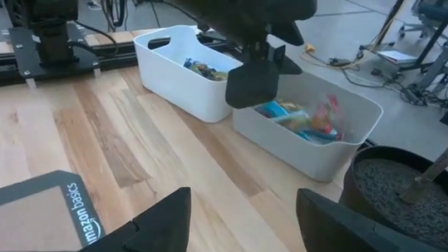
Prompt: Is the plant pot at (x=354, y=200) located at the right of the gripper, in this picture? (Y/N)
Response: Y

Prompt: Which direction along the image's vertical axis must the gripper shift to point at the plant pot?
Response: down

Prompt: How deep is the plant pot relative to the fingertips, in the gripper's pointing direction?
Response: 12.5 centimetres

